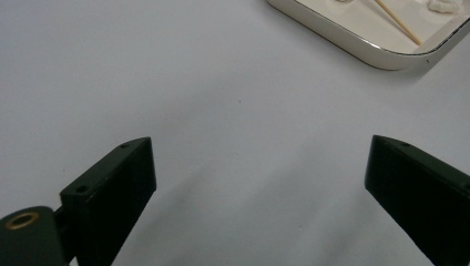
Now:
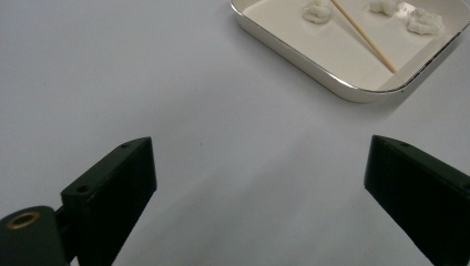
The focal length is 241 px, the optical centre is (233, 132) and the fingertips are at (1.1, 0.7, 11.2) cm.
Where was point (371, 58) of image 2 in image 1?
[398, 32]
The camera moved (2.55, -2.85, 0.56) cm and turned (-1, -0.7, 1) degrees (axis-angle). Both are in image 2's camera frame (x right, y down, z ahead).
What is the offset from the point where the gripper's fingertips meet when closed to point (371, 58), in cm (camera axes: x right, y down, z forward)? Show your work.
In image 1: (398, 32)
Lens distortion: small
Corrected for the turn = (398, 32) rotated by (1, 0.7, -1) degrees = (402, 23)
Disparity in y = 23 - 58 = -35 px
Pixels from centre = 23 - 132 = -109 px
Depth = (focal length × move down - pixels from centre × move ahead) / disparity = (241 × (-2.85) - (-109) × 0.56) / (-35) = (-686.85 - (-61.04)) / (-35) = -625.81 / (-35) = 17.9 cm
Right of the camera ≈ 10.4 cm
Down from the camera ≈ -5.6 cm
Offset = (right, down, depth) - fingertips = (10.4, -5.6, 17.9) - (1.1, 0.7, 11.2) = (9.3, -6.3, 6.7) cm
Between the fingers? no
